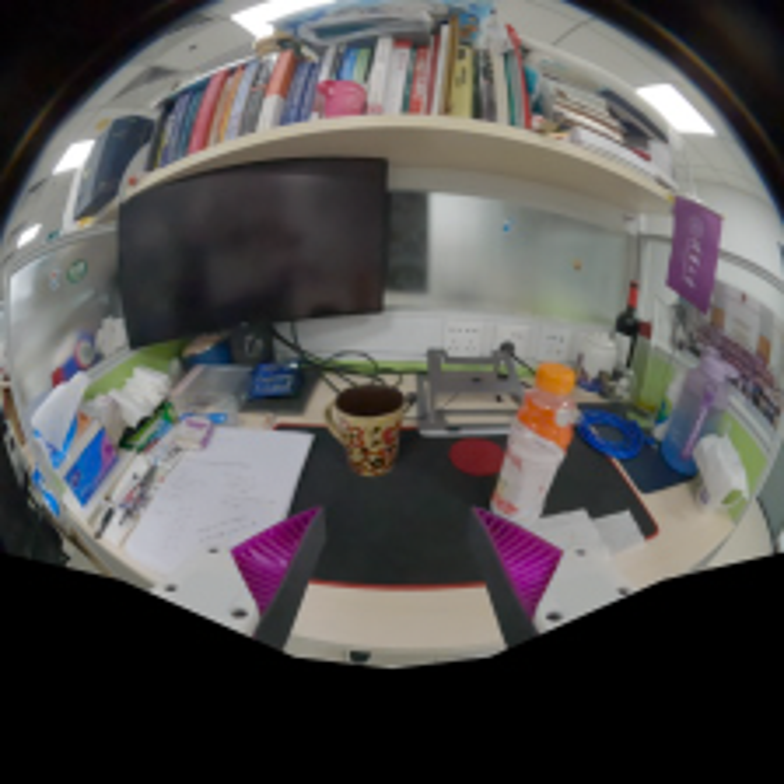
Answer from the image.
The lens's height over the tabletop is 31.3 centimetres.
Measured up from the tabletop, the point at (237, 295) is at 21.4 centimetres.
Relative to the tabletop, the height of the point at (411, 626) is 0.0 centimetres.
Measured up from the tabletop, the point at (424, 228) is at 32.2 centimetres.
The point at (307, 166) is 44.9 centimetres above the tabletop.
